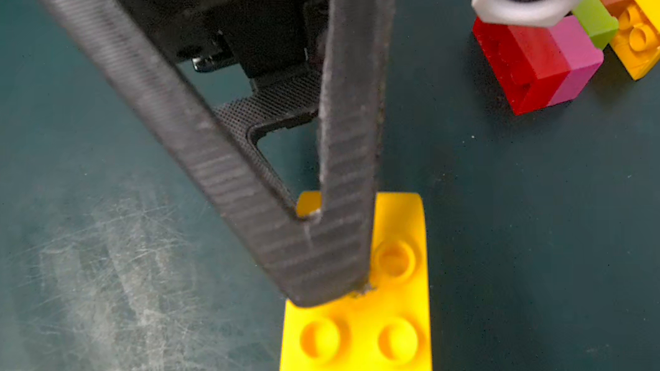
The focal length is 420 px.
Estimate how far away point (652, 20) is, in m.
0.240
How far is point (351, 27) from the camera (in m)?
0.077
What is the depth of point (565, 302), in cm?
20.8
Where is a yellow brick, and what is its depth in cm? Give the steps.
Pixel: (356, 366)
Endpoints: (284, 329), (429, 334)
Apparent size = sqrt((429 - 284)^2 + (334 - 329)^2) = 145 px
Physical size ≈ 3.1 cm
Distance = focal length * physical size / apparent size = 420 * 3.1 / 145 = 9.0 cm
